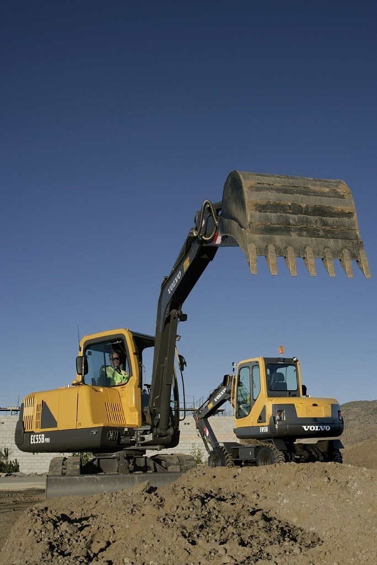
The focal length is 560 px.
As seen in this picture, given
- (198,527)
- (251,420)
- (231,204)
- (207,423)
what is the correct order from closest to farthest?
(198,527), (231,204), (251,420), (207,423)

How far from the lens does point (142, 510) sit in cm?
682

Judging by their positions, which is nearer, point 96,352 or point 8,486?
point 96,352

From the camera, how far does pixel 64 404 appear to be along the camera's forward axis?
9859 mm

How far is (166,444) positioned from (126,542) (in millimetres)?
4133

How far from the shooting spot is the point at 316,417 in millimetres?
12828

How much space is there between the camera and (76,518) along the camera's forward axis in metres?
7.37

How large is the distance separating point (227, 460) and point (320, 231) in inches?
374

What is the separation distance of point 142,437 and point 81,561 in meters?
4.12

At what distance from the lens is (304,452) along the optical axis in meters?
14.0

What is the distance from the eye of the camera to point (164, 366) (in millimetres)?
10055

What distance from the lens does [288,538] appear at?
234 inches

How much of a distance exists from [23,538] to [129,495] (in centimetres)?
166

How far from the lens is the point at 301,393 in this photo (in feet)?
46.7

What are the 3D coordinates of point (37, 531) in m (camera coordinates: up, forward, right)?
(-2.83, 6.41, -1.71)

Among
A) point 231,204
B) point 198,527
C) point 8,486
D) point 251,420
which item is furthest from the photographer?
point 8,486

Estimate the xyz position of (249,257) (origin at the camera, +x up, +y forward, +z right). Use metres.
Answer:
(0.28, 6.45, 0.70)

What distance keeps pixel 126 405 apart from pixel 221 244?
372cm

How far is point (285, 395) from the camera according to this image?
45.7 feet

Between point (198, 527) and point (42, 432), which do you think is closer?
point (198, 527)

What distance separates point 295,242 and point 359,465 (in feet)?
60.4

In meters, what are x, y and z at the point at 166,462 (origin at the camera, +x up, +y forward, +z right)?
(-3.36, 10.52, -0.40)
